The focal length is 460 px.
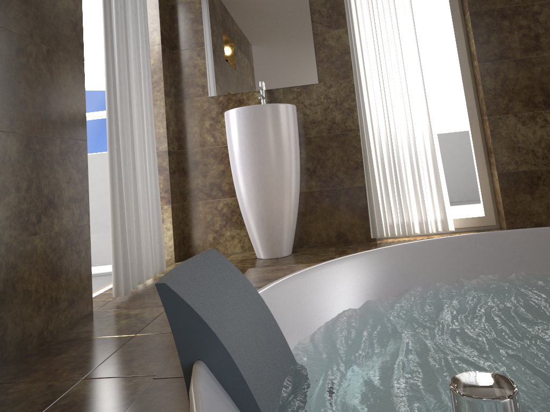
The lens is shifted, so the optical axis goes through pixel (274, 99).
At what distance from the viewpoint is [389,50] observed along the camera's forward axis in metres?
3.11

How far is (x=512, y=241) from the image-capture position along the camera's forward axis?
1609 mm

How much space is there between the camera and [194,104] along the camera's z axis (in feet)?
10.7

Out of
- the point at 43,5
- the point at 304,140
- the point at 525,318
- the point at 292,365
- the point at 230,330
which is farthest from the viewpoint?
the point at 304,140

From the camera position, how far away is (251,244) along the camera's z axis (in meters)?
3.07

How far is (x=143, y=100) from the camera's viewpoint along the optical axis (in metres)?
2.64

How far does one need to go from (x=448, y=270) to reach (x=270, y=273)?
629 millimetres

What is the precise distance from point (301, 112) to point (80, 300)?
1761mm

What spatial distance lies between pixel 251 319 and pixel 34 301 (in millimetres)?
1037

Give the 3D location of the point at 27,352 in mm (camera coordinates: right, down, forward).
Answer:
(-796, 817, 1494)

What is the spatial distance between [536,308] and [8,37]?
5.94ft

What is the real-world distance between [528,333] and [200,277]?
75 cm

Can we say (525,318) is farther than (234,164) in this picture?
No

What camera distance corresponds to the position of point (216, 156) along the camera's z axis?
3180mm

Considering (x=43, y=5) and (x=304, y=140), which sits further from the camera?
(x=304, y=140)

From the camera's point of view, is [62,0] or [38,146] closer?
[38,146]

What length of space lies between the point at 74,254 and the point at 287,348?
118 centimetres

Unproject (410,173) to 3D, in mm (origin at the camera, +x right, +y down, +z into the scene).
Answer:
(865, 474, 2961)

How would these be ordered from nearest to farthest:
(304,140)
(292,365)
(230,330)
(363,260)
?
(230,330) → (292,365) → (363,260) → (304,140)

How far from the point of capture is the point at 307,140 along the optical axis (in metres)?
3.12

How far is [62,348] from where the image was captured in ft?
4.91

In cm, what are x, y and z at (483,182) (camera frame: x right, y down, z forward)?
(136, 54, 303)

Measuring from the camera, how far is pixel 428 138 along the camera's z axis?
117 inches
